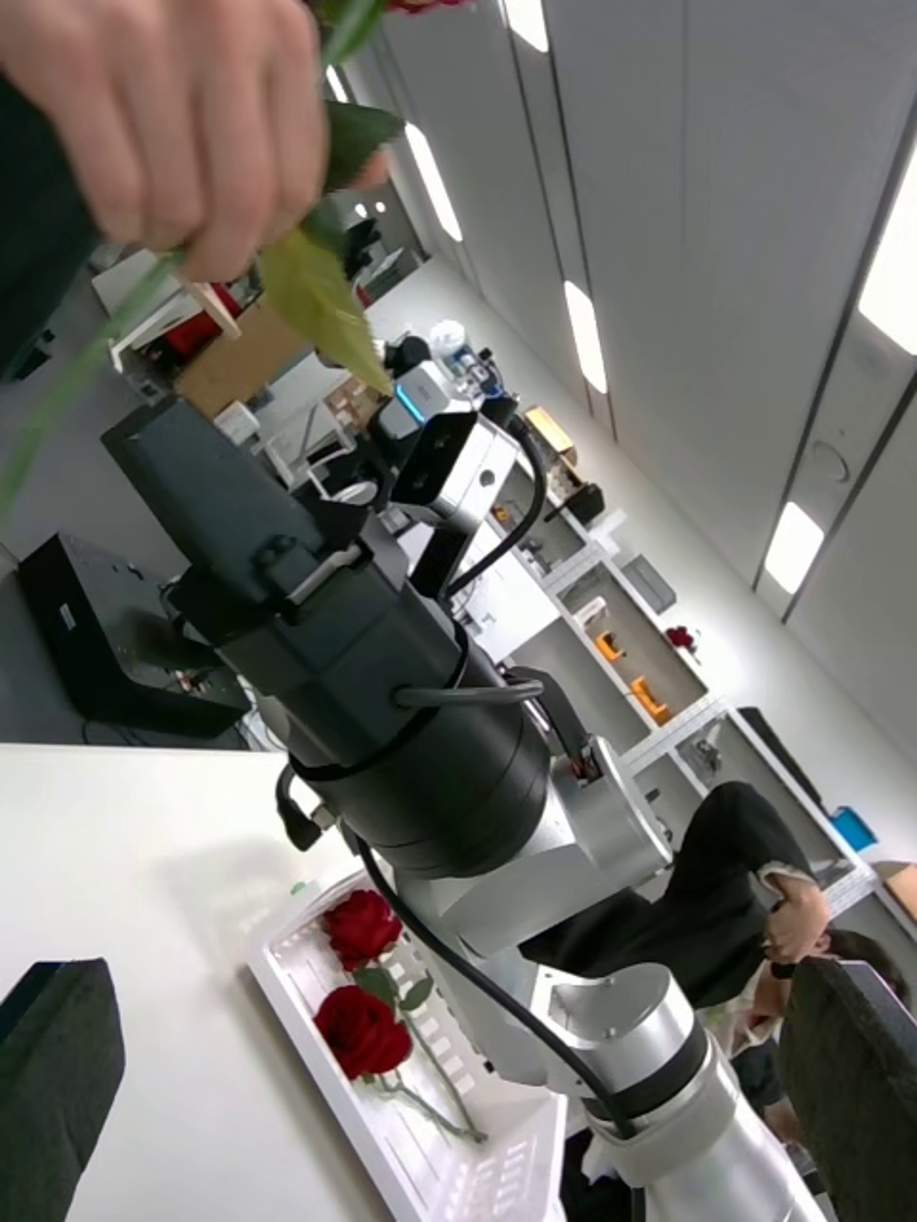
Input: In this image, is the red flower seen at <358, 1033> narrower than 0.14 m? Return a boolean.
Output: True
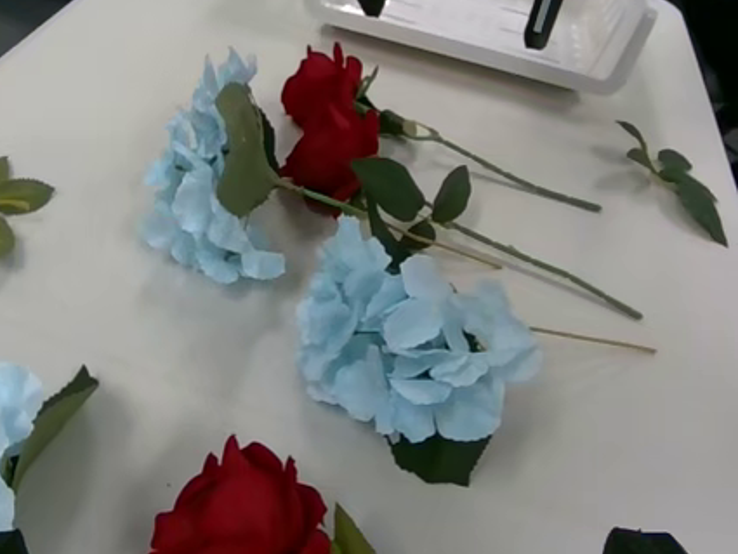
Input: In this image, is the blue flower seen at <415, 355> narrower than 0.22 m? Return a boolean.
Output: True
